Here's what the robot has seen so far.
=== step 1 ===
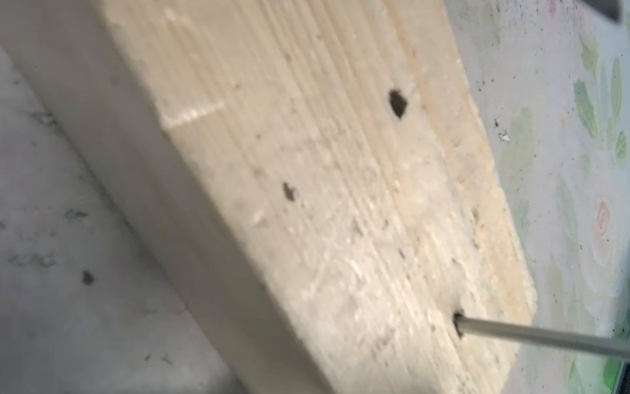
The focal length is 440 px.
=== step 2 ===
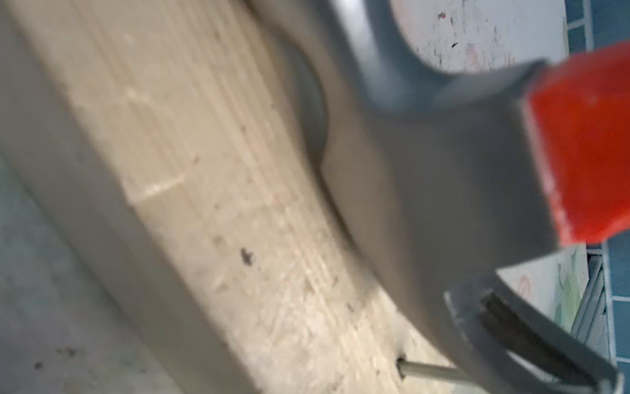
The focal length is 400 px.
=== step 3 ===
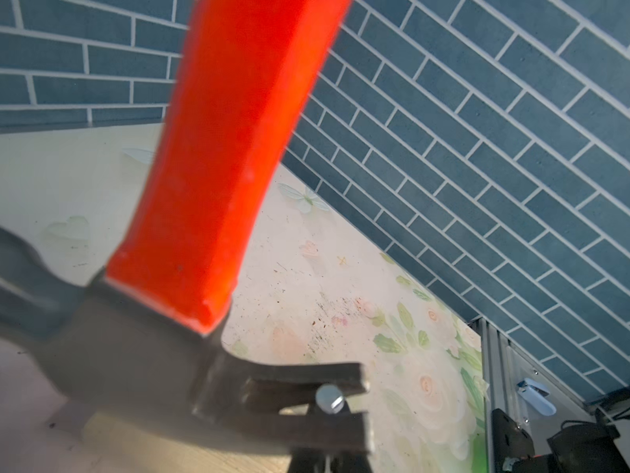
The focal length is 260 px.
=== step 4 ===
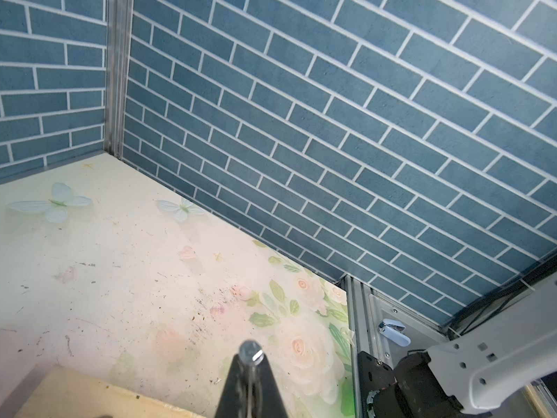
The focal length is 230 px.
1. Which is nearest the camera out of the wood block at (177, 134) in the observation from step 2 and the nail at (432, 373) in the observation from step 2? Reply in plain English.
Closer: the wood block
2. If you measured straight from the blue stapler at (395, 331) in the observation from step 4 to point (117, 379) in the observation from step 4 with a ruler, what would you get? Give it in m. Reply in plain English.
Close to 0.531 meters.
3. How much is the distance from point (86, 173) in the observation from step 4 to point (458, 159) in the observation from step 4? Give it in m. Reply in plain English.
approx 0.762 meters
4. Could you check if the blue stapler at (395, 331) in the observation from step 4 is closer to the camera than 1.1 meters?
Yes
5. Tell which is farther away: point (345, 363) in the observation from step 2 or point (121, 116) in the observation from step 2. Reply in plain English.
Probably point (345, 363) in the observation from step 2.
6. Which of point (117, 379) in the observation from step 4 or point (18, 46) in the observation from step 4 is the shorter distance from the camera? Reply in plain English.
Point (117, 379) in the observation from step 4, I think.
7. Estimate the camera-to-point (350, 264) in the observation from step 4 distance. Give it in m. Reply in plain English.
Its depth is about 0.645 meters.
